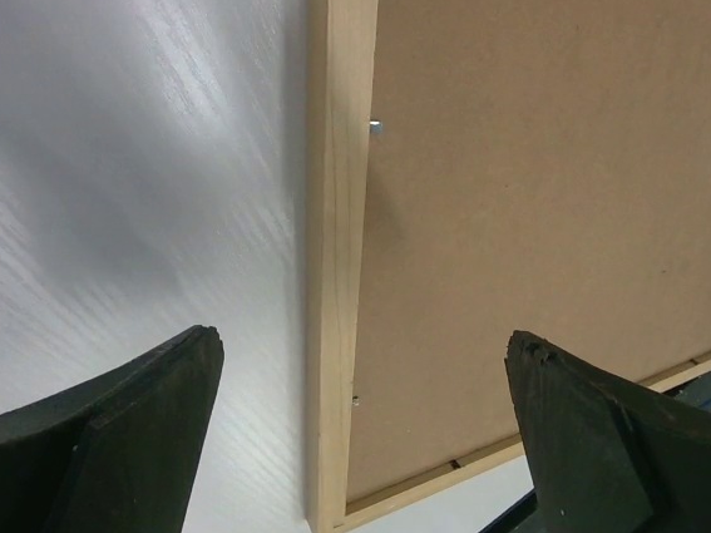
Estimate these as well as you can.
From the look of it, the light wood strip seen at column 336, row 289 is 19 centimetres from the camera.
distance from the light wood strip seen at column 336, row 289 to the backing board seen at column 561, row 162 is roughly 11 centimetres
Between the spot at column 173, row 226 and the backing board seen at column 561, row 162, the lens is nearest to the spot at column 173, row 226.
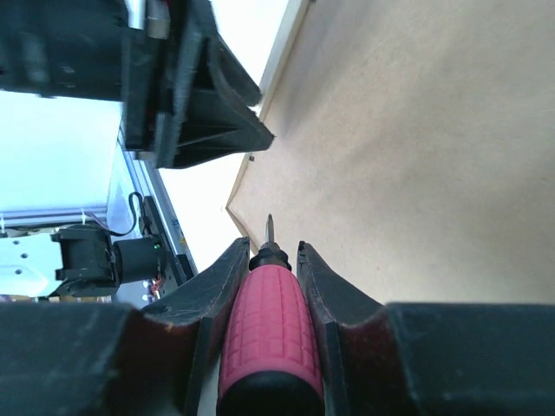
From the look of it, the red-handled screwdriver seen at column 269, row 329 is 8 centimetres from the camera.
distance from the red-handled screwdriver seen at column 269, row 329 to the spot at column 210, row 281 is roughly 3 centimetres
Between the spot at column 165, row 186 and the spot at column 73, row 130, the lens is nearest to the spot at column 165, row 186.
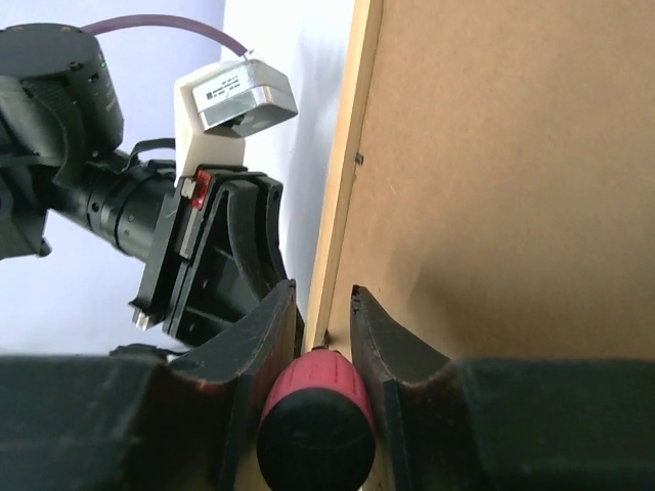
From the look of it, the spot at column 388, row 55 is 17 centimetres from the camera.
distance from the screwdriver seen at column 313, row 409 to the spot at column 411, row 35 is roughly 14 centimetres
Between the spot at column 468, row 338 and the screwdriver seen at column 313, row 409, the lens is nearest to the screwdriver seen at column 313, row 409.
